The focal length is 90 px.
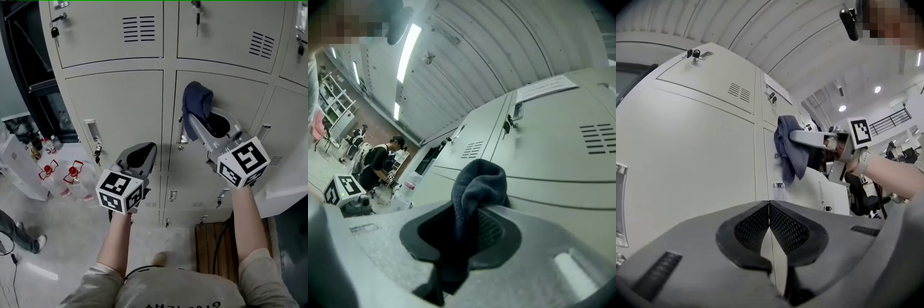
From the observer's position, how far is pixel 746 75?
11.60 inches

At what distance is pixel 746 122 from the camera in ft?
0.69

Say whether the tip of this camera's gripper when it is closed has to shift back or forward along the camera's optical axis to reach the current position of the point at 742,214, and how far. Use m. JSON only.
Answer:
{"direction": "back", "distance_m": 0.043}

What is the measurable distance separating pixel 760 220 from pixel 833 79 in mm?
1904

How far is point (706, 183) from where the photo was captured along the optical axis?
0.374 ft

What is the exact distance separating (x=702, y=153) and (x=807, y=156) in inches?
8.15

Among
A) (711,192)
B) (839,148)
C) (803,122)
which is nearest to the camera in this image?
(711,192)

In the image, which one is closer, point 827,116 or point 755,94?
point 755,94

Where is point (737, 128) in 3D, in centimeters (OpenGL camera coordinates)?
(-7.1, 5.6, -18.6)

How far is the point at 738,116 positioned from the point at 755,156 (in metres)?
0.10

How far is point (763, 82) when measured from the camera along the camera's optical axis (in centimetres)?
37.8

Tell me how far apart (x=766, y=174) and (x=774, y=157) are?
0.06 meters

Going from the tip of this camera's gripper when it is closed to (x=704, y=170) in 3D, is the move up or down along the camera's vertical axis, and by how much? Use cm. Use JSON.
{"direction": "up", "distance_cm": 2.9}

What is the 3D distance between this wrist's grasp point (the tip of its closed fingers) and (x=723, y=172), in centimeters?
8.9

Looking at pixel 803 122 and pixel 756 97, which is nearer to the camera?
pixel 756 97

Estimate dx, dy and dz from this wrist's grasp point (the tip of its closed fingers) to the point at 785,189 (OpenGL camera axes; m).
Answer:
(0.033, -0.039, -0.113)

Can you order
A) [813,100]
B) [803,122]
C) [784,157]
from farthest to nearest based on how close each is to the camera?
[813,100]
[803,122]
[784,157]

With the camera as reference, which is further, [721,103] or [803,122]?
[803,122]

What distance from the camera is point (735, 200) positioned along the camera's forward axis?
134mm

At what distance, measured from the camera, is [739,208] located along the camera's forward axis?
0.08 meters

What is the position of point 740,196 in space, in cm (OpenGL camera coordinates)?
(-5.0, -7.2, -14.2)

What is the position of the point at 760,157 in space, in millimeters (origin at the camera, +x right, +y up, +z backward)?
(-22, -9, -203)

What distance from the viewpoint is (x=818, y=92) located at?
344.5cm

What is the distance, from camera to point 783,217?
76mm

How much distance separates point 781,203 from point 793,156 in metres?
0.12

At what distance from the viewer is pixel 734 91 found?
0.22 metres

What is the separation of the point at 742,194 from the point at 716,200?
1.79 inches
